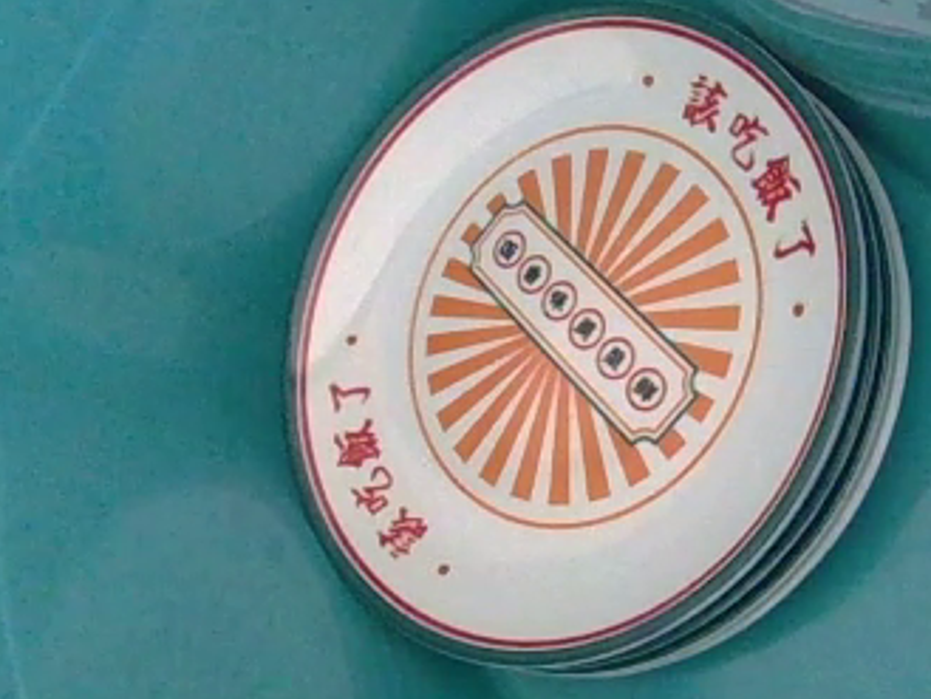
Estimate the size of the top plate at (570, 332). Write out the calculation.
Real size ≈ 16.9 cm
Edge pixels: (568, 21), (568, 646)
Size in pixels = 646 - 21 = 625 px
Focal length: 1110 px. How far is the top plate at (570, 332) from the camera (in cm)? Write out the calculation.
Depth = focal length · real size / size in pixels = 1110 · 16.9 / 625 = 30.0 cm
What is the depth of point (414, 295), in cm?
33.2
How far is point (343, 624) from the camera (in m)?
0.30
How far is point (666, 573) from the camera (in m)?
0.27
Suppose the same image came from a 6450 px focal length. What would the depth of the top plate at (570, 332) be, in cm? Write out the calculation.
Depth = focal length · real size / size in pixels = 6450 · 16.9 / 625 = 174.4 cm
